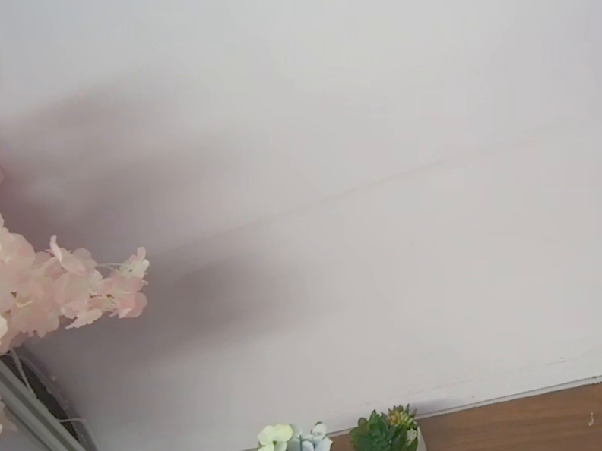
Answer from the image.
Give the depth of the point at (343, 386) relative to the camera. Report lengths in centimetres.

71.4 centimetres

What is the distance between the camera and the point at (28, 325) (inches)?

20.6 inches

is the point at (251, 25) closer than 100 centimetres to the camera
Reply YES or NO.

YES

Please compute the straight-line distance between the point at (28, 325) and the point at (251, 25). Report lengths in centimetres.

32.1 centimetres

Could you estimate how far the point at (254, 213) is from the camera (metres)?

0.651 metres

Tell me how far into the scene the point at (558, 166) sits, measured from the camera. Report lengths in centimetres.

49.5 centimetres

